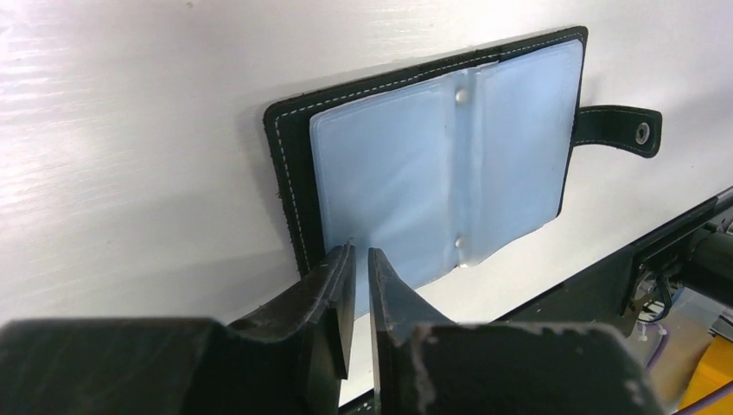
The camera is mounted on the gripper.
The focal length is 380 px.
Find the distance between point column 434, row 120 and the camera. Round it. 6 inches
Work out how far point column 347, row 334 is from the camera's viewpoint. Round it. 6 inches
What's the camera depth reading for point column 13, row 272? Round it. 4 inches
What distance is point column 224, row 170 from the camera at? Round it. 5 inches
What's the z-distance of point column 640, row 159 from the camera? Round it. 10 inches
